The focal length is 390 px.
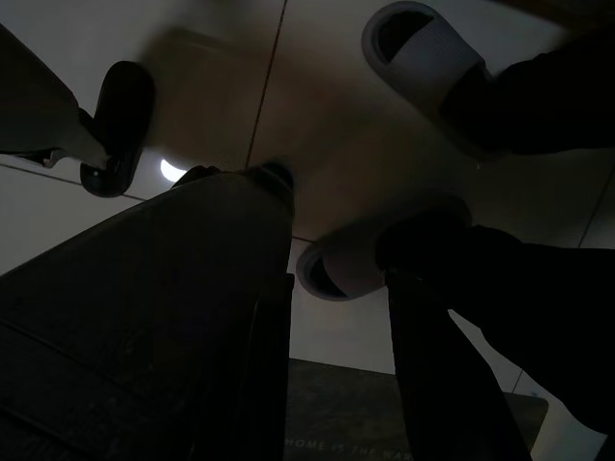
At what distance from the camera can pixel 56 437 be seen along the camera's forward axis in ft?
0.27

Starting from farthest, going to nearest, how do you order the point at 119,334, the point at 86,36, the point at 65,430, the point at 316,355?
1. the point at 316,355
2. the point at 86,36
3. the point at 119,334
4. the point at 65,430

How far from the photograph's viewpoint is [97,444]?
0.09 m

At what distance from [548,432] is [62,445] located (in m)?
0.91

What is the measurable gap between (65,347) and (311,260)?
520mm

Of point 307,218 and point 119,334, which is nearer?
point 119,334

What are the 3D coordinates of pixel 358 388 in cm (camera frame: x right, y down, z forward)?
(9.2, 28.4, 71.4)

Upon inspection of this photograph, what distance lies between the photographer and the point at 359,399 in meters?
0.72

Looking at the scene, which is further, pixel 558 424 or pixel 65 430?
pixel 558 424

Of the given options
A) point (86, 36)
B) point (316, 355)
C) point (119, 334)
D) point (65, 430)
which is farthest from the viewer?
point (316, 355)

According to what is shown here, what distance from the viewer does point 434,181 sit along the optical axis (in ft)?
1.94

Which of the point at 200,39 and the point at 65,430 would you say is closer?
the point at 65,430

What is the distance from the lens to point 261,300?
95mm

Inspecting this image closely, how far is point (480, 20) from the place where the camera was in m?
0.53

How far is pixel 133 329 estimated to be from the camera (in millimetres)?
107

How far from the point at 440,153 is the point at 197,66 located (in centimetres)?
37.0

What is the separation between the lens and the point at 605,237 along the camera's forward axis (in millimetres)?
633

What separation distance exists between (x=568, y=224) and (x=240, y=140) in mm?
532

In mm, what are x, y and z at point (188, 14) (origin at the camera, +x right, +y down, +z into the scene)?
(-161, -292, 521)

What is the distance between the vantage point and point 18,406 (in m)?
0.08

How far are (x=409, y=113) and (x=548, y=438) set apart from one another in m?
0.68

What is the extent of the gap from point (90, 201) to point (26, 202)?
9.1cm

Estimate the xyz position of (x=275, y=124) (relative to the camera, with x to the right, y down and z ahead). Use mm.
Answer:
(-47, -154, 560)
